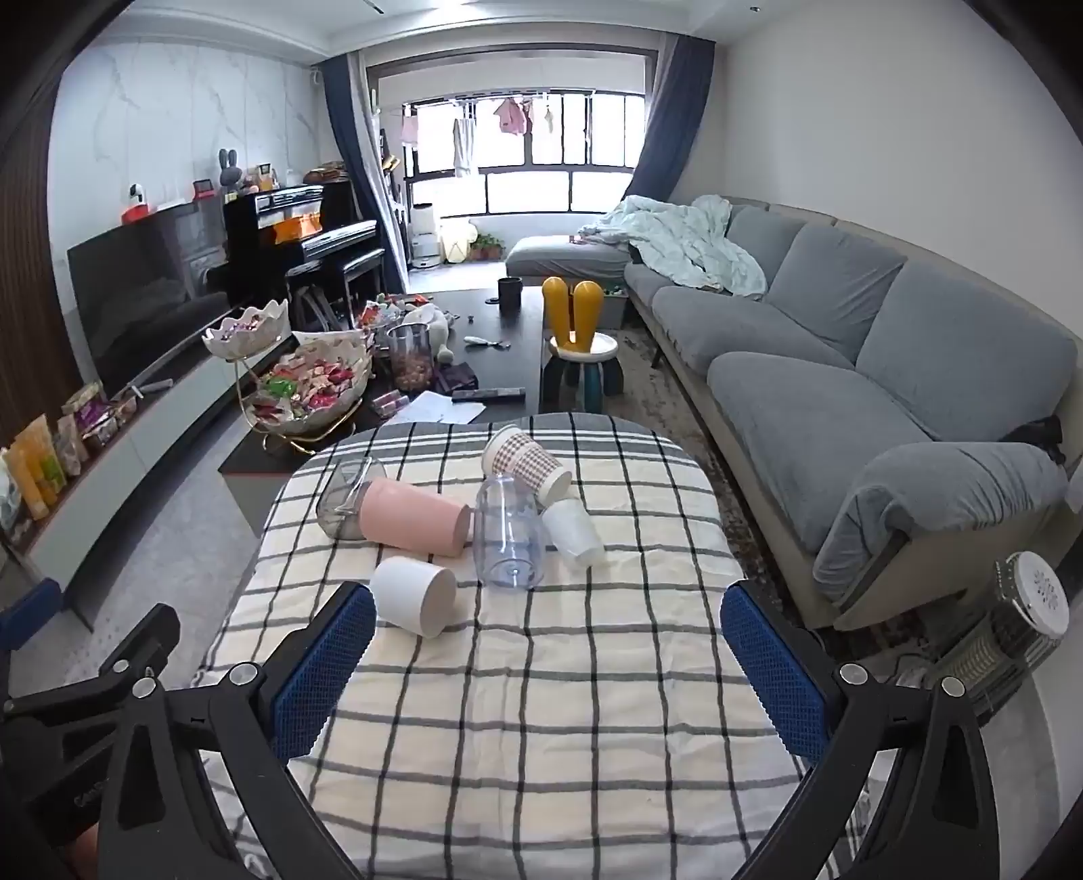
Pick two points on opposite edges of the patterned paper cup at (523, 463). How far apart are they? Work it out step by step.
Real size ≈ 10.7 cm
Edge pixels: (489, 444), (568, 489)
Size in pixels = √((568 - 489)² + (489 - 444)²) = 91 px
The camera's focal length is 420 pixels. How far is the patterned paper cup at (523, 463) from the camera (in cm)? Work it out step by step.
Depth = focal length × real size / size in pixels = 420 × 10.7 / 91 = 49.4 cm
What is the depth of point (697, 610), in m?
0.38
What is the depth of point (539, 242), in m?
2.59
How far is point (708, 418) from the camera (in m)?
1.24
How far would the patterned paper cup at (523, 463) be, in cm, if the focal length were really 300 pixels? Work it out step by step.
Depth = focal length × real size / size in pixels = 300 × 10.7 / 91 = 35.3 cm
